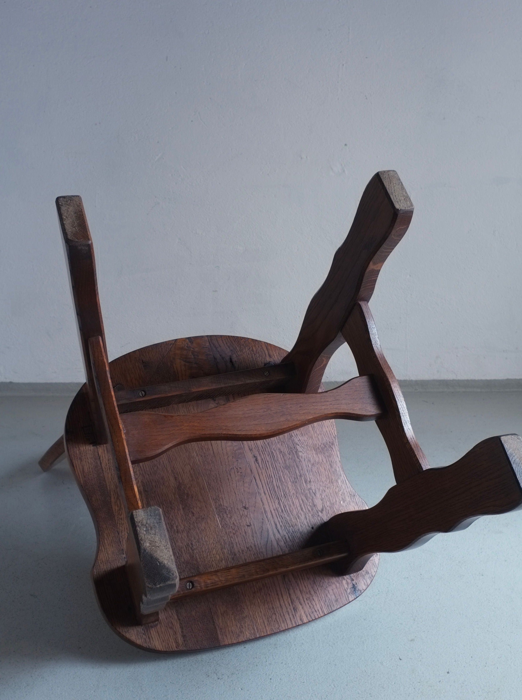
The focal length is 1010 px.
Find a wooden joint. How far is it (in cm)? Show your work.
Pixel: (248, 419)
Opposite edges: (126, 440), (378, 397)
Size in the image = √((378 - 126)² + (440 - 397)²) = 256 px
Actual size ≈ 34.0 cm
Distance from the camera = focal length × actual size / size in the image = 1010 × 34.0 / 256 = 134.1 cm
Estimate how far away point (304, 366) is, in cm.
154.9
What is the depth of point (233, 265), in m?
2.01
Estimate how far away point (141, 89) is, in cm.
180.7
